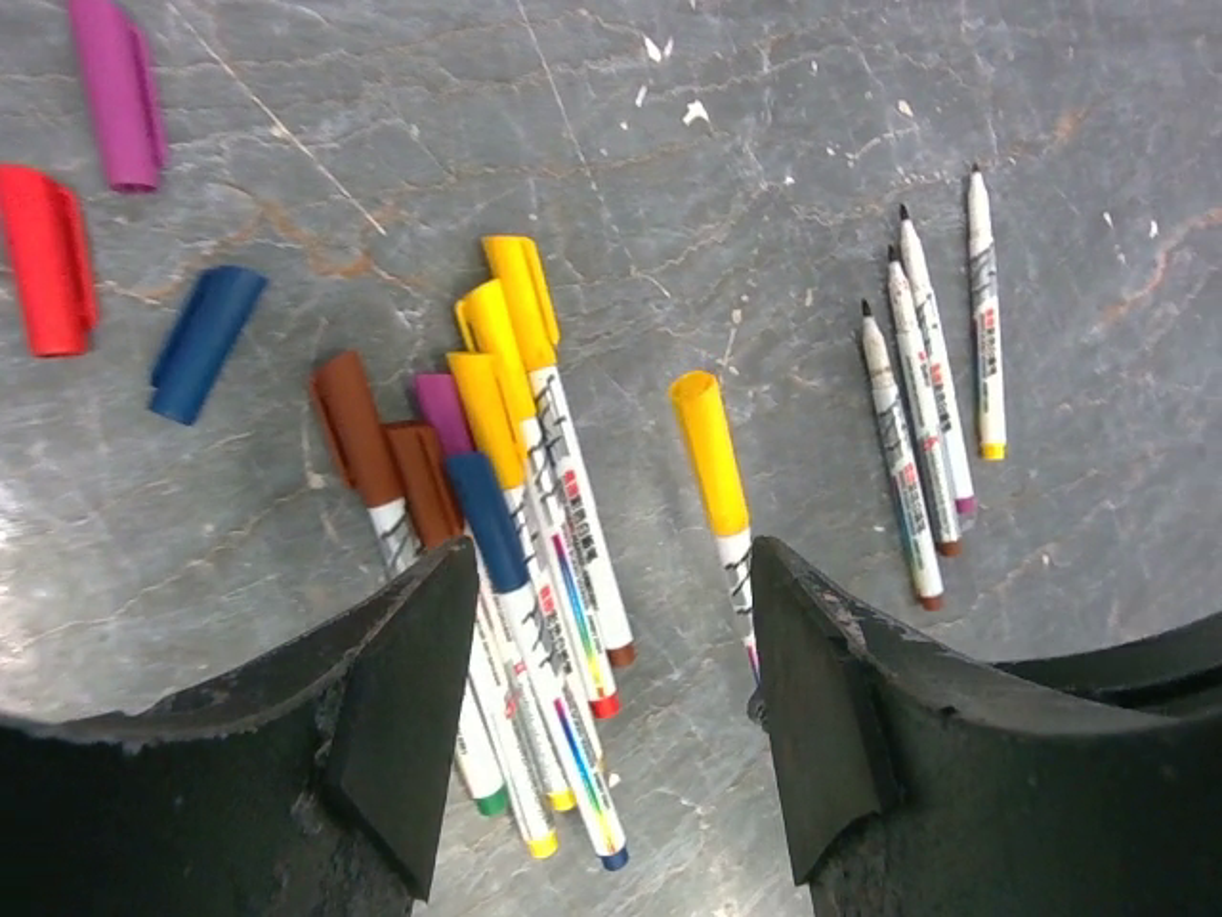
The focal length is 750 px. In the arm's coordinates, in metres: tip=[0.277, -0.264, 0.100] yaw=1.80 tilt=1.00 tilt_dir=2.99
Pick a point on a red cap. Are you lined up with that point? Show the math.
Red cap: at (44, 224)
Where the gripper would land if lowered vertically: (492, 532)
Offset right in the image ≈ -0.102 m
Offset up in the image ≈ 0.072 m
Image right, in the arm's axes = (cos(yaw), sin(yaw)) = (cos(1.80), sin(1.80)) = (-0.227, 0.974)
Image up, in the arm's axes = (-sin(yaw), cos(yaw)) = (-0.974, -0.227)
Move = offset right × image right + offset up × image up = -0.102 × (-0.227, 0.974) + 0.072 × (-0.974, -0.227) = (-0.047, -0.116) m
New position = tip + move = (0.277, -0.264) + (-0.047, -0.116) = (0.230, -0.380) m
Distance to move = √((-0.047)² + (-0.116)²) = 0.125 m
Lined up (within 0.02 m)? 0.125 ≥ 0.02, so no
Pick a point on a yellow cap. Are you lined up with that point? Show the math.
Yellow cap: at (516, 262)
Where the gripper would land if lowered vertically: (492, 532)
Offset right in the image ≈ 0.010 m
Offset up in the image ≈ 0.078 m
Image right, in the arm's axes = (cos(yaw), sin(yaw)) = (cos(1.80), sin(1.80)) = (-0.227, 0.974)
Image up, in the arm's axes = (-sin(yaw), cos(yaw)) = (-0.974, -0.227)
Move = offset right × image right + offset up × image up = 0.010 × (-0.227, 0.974) + 0.078 × (-0.974, -0.227) = (-0.078, -0.008) m
New position = tip + move = (0.277, -0.264) + (-0.078, -0.008) = (0.199, -0.272) m
Distance to move = √((-0.078)² + (-0.008)²) = 0.078 m
Lined up (within 0.02 m)? 0.078 ≥ 0.02, so no
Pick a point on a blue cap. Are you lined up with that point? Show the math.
Blue cap: at (218, 306)
Where the gripper would land if lowered vertically: (492, 532)
Offset right in the image ≈ -0.068 m
Offset up in the image ≈ 0.058 m
Image right, in the arm's axes = (cos(yaw), sin(yaw)) = (cos(1.80), sin(1.80)) = (-0.227, 0.974)
Image up, in the arm's axes = (-sin(yaw), cos(yaw)) = (-0.974, -0.227)
Move = offset right × image right + offset up × image up = -0.068 × (-0.227, 0.974) + 0.058 × (-0.974, -0.227) = (-0.041, -0.079) m
New position = tip + move = (0.277, -0.264) + (-0.041, -0.079) = (0.236, -0.343) m
Distance to move = √((-0.041)² + (-0.079)²) = 0.089 m
Lined up (within 0.02 m)? 0.089 ≥ 0.02, so no
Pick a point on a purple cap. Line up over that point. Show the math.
Purple cap: at (111, 48)
Where the gripper would land if lowered vertically: (492, 532)
Offset right in the image ≈ -0.089 m
Offset up in the image ≈ 0.114 m
Image right, in the arm's axes = (cos(yaw), sin(yaw)) = (cos(1.80), sin(1.80)) = (-0.227, 0.974)
Image up, in the arm's axes = (-sin(yaw), cos(yaw)) = (-0.974, -0.227)
Move = offset right × image right + offset up × image up = -0.089 × (-0.227, 0.974) + 0.114 × (-0.974, -0.227) = (-0.091, -0.113) m
New position = tip + move = (0.277, -0.264) + (-0.091, -0.113) = (0.186, -0.377) m
Distance to move = √((-0.091)² + (-0.113)²) = 0.145 m
Lined up already (within 0.02 m)? 0.145 ≥ 0.02, so no
